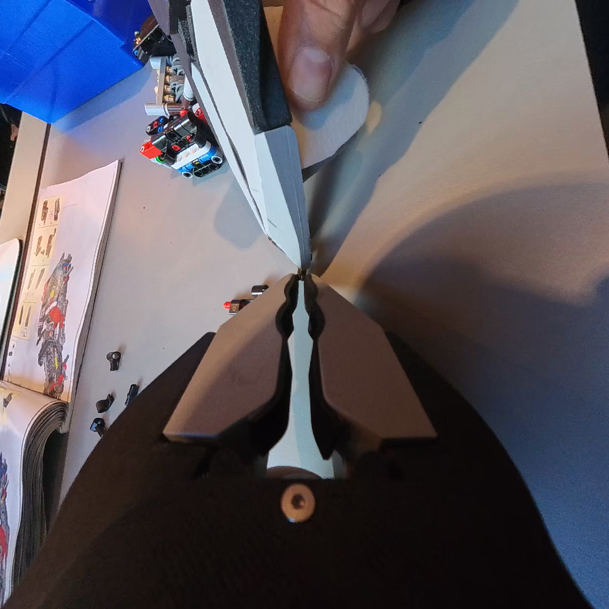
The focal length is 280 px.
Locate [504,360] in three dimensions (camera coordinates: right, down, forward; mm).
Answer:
(74, 21, 106)

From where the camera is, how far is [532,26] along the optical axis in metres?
0.119

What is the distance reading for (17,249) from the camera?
1.357 ft

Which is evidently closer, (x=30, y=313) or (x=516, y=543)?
(x=516, y=543)

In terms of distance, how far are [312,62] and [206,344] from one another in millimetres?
100

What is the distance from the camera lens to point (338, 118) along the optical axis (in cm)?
11.8

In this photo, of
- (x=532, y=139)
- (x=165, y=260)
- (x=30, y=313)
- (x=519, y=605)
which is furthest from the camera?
(x=30, y=313)

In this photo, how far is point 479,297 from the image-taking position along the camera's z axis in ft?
0.371

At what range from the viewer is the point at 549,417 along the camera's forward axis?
0.097 metres

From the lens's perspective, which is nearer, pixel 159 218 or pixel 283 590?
pixel 283 590

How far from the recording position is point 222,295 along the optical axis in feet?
0.611

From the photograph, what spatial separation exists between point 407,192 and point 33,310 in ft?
1.403

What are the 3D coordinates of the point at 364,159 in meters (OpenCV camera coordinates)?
(0.031, -0.076, 0.149)

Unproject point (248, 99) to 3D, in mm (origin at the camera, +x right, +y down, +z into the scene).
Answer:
(-18, -64, 89)

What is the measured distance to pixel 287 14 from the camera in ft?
0.301

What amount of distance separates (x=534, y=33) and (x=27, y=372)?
0.491 metres

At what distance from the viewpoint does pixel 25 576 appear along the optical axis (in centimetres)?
4.4

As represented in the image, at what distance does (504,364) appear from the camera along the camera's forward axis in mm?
106

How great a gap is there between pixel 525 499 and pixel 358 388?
0.038 m

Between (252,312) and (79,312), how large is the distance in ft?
0.873

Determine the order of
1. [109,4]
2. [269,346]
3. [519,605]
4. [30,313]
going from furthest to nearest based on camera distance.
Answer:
1. [30,313]
2. [109,4]
3. [269,346]
4. [519,605]

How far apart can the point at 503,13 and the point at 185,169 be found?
0.195 m

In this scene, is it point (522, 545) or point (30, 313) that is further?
point (30, 313)
